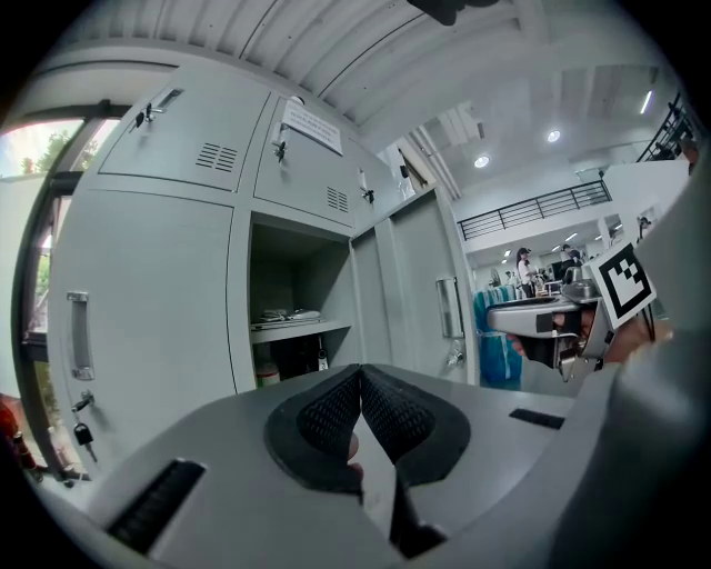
[request] What's the depth to the spot at pixel column 370, row 316, in cm? A rough figure will do.
[reply] 38 cm
[request] What's the depth to the spot at pixel column 403, row 323, in cm? A rough figure will do.
[reply] 29 cm
[request] What's the depth to the spot at pixel column 300, row 175, in cm? A rough figure will do.
[reply] 33 cm
[request] What's the depth to the spot at pixel column 293, row 332, in cm? A rough figure will do.
[reply] 30 cm
